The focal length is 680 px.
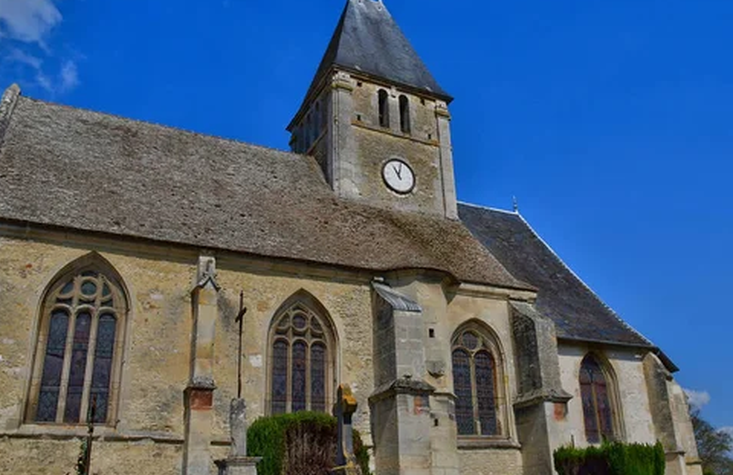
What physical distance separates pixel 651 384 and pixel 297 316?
11279 millimetres

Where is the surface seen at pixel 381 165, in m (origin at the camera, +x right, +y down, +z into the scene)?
(0.44, -2.18, 20.48)

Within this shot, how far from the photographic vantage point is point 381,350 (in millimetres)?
15360

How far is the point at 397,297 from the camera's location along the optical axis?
15612 millimetres

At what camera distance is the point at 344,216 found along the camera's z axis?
18.4 metres

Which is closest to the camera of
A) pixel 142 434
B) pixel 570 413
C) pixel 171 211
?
pixel 142 434

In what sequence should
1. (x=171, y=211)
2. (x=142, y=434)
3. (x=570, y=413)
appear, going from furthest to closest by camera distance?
(x=570, y=413) → (x=171, y=211) → (x=142, y=434)

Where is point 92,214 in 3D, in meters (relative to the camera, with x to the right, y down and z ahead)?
(-5.73, -0.48, 14.19)

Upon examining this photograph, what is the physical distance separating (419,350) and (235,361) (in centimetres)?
395

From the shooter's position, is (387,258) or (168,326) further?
(387,258)

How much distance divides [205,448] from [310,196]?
802 cm

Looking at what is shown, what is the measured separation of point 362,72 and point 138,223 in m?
9.88

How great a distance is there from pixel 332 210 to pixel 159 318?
241 inches

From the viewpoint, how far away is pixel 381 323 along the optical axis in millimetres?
15515

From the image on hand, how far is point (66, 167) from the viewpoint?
15.5 m

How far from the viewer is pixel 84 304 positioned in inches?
537

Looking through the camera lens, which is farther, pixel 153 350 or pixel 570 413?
pixel 570 413

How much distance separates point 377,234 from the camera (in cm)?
1792

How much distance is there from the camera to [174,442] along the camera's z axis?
42.6ft

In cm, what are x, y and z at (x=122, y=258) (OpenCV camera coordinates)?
(-503, 44, 1402)

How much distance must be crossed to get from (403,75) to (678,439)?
46.1ft

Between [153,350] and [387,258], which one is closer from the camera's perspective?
[153,350]

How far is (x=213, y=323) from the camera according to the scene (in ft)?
45.1
